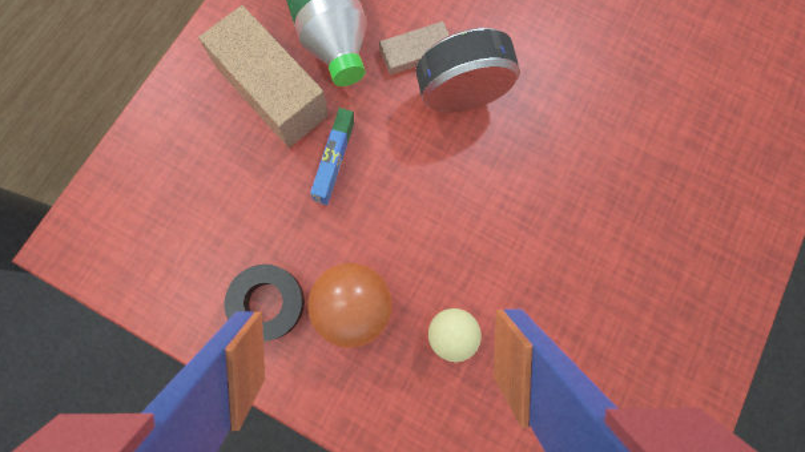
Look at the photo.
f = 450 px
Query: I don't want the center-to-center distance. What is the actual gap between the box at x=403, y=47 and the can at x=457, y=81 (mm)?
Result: Approx. 21 mm.
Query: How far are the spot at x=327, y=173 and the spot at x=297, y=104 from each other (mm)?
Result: Approx. 62 mm.
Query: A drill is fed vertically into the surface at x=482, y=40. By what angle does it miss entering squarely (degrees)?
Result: Approx. 5°.
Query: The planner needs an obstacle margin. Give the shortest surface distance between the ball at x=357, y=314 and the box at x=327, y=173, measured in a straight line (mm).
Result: Approx. 59 mm.
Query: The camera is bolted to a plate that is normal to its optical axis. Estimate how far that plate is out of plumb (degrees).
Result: Approx. 77°.
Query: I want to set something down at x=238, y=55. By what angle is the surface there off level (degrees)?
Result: Approx. 0°.
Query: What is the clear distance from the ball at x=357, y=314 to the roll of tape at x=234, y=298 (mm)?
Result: Approx. 10 mm.
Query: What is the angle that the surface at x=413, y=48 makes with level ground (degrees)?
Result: Approx. 0°.
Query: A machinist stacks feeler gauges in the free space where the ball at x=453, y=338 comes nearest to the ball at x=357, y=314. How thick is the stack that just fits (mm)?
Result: Approx. 35 mm.
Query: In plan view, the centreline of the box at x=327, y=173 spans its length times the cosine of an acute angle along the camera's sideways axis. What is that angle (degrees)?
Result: Approx. 74°.
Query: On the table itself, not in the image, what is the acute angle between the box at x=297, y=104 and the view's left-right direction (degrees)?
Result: Approx. 47°.
